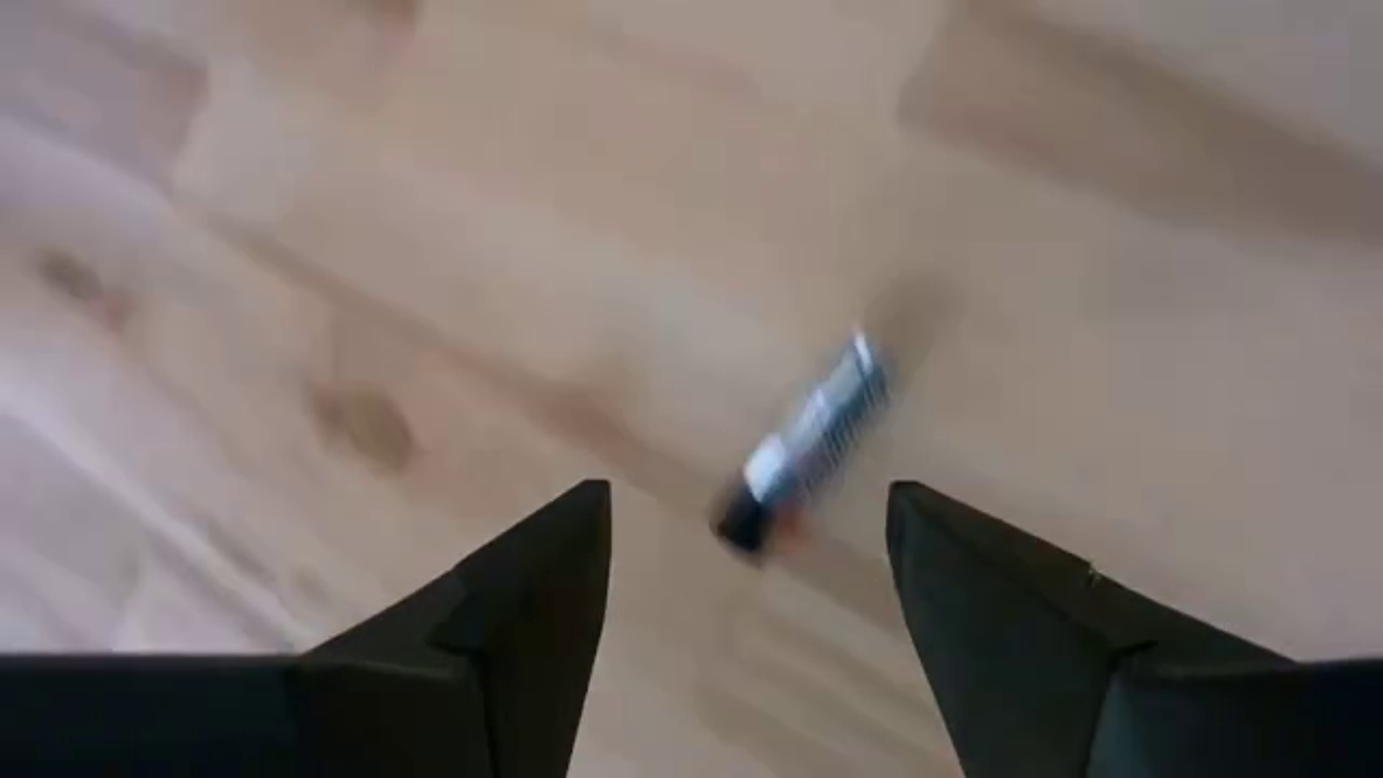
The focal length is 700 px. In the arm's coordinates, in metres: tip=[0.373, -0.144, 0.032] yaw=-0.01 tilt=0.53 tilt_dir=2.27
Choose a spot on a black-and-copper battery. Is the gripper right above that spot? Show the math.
Black-and-copper battery: pixel (794, 463)
Spot straight below the gripper: (810, 493)
Offset right in the picture ≈ -0.003 m
Offset up in the picture ≈ 0.006 m
Picture right, in the arm's axes = (cos(yaw), sin(yaw)) = (cos(-0.01), sin(-0.01)) = (1.000, -0.010)
Picture up, in the arm's axes = (-sin(yaw), cos(yaw)) = (0.010, 1.000)
Move = offset right · picture right + offset up · picture up = -0.003 · (1.000, -0.010) + 0.006 · (0.010, 1.000) = (-0.003, 0.006) m
New position = tip + move = (0.373, -0.144) + (-0.003, 0.006) = (0.370, -0.138) m
Distance to move = √((-0.003)² + 0.006²) = 0.007 m
Lined up (within 0.02 m)? 0.007 < 0.02, so yes
